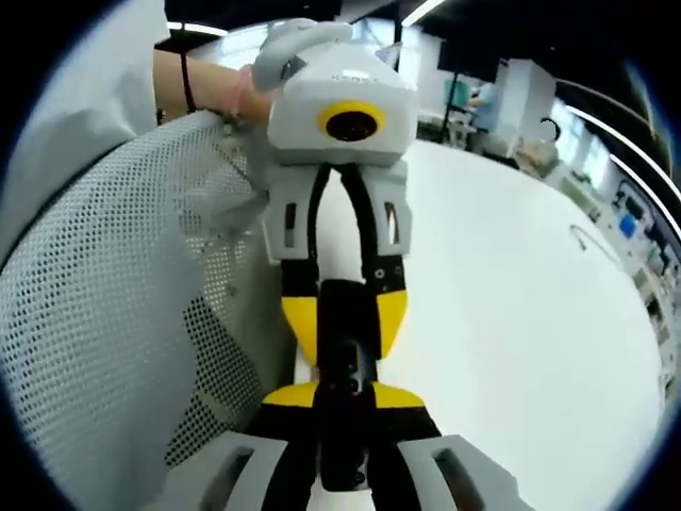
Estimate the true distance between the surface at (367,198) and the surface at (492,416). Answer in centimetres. 18.1 cm
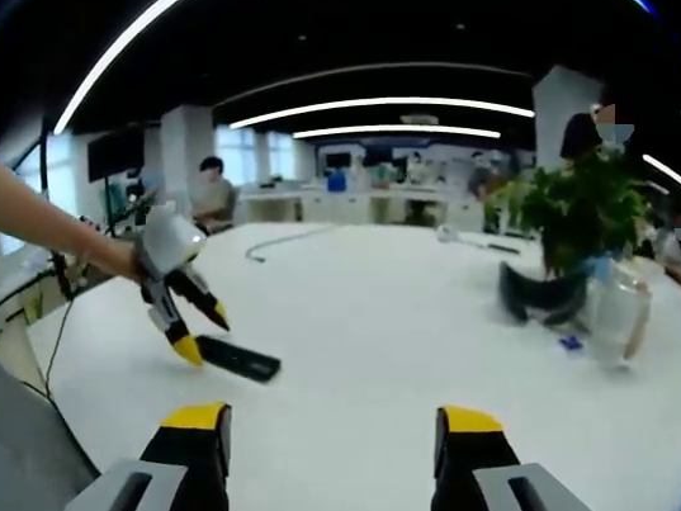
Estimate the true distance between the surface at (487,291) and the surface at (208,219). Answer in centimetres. 226.5 cm
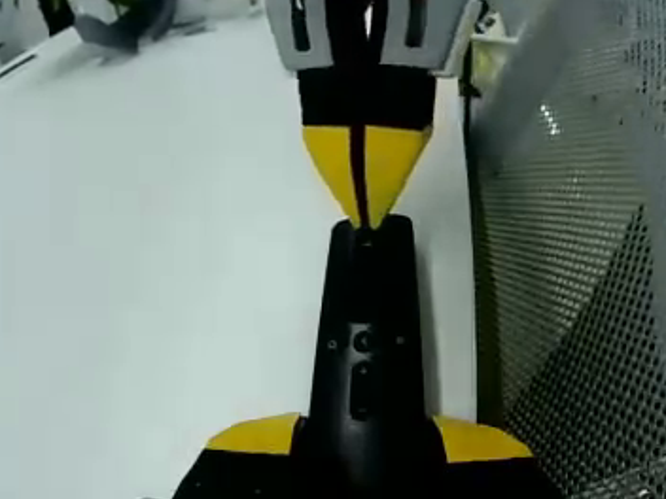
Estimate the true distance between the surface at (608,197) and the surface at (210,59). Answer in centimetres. 42.3 cm
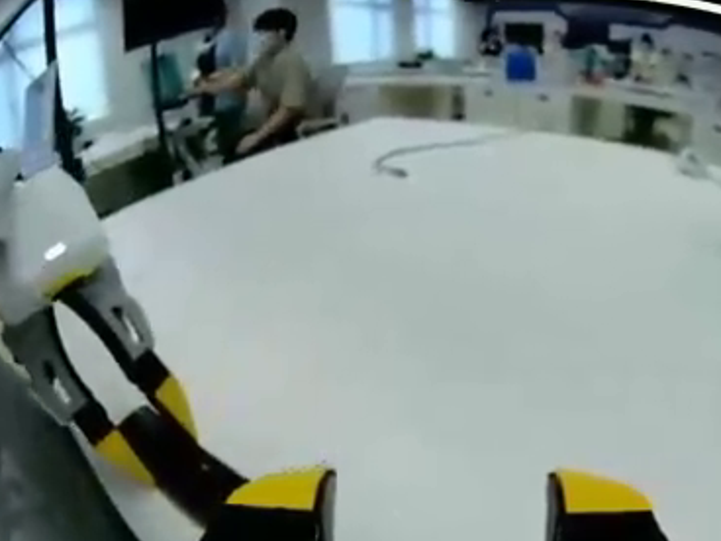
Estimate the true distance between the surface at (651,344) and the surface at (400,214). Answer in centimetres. 36.1 cm
